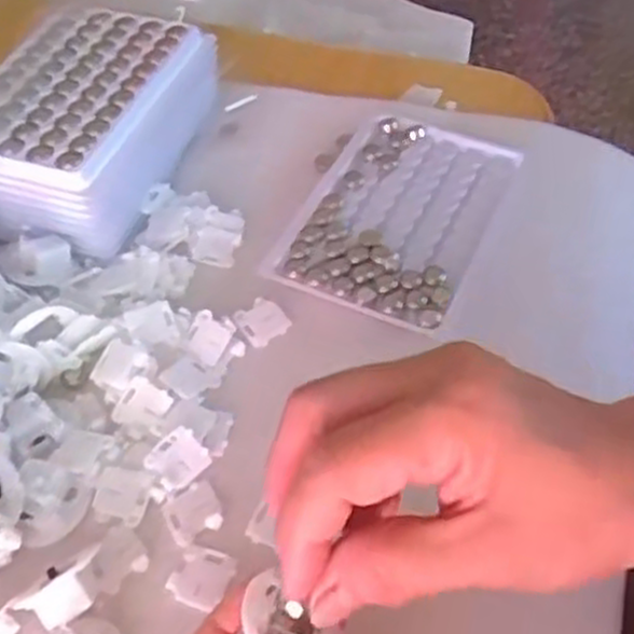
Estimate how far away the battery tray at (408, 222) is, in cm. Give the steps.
Edges: (438, 127), (348, 306)
Actual size: about 10.1 cm
Size in pixels = sqrt((438 - 348)^2 + (306 - 127)^2) = 200 px
Focal length: about 850 px
Distance from the camera = focal length * actual size / size in pixels = 850 * 10.1 / 200 = 42.9 cm
